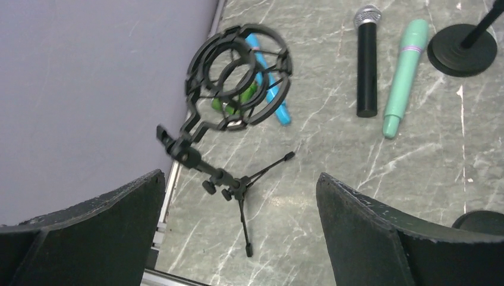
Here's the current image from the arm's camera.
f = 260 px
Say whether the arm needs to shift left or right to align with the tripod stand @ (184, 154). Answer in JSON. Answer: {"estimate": "left"}
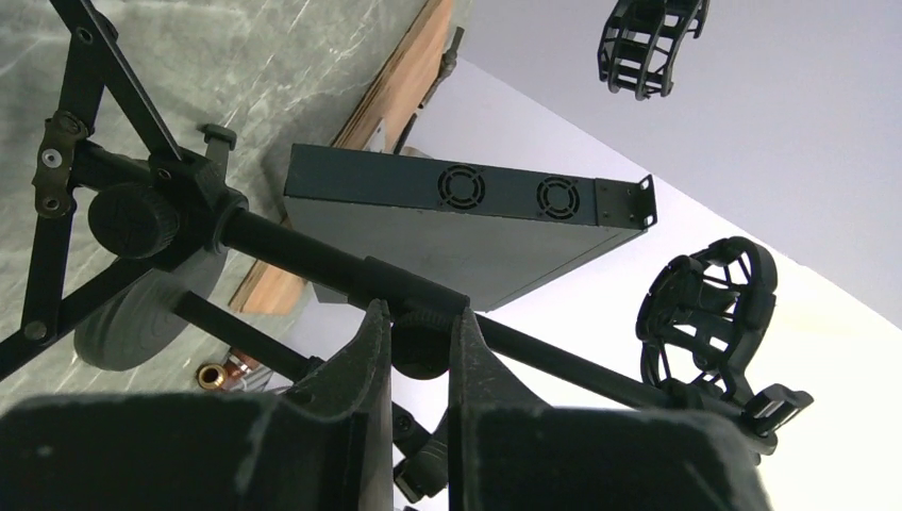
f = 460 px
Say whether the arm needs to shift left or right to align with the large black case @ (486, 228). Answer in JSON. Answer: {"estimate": "right"}
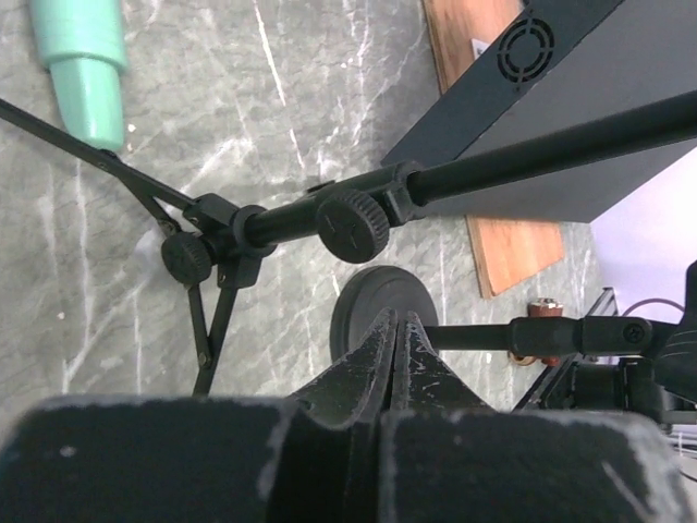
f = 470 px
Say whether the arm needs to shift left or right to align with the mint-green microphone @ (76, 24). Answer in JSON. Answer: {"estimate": "left"}
